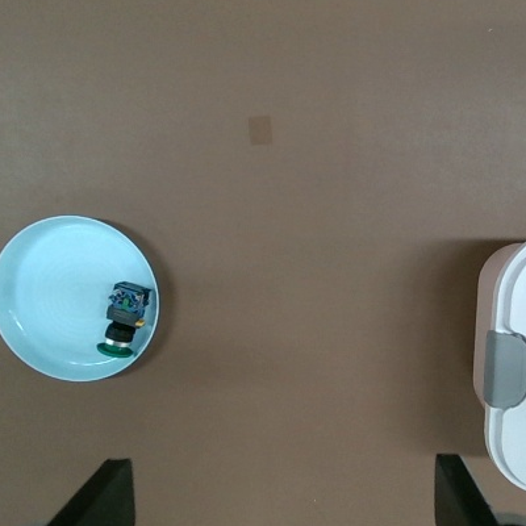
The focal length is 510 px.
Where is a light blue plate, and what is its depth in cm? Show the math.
Position in the image: (57, 272)
Opposite edges: (74, 216), (74, 380)
Apparent size = 380 - 216 = 164 px
True size ≈ 18.4 cm
Distance = focal length * true size / apparent size = 510 * 18.4 / 164 = 57.2 cm
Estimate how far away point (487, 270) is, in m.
0.523
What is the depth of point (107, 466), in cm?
14.3
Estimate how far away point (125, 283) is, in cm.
55.8
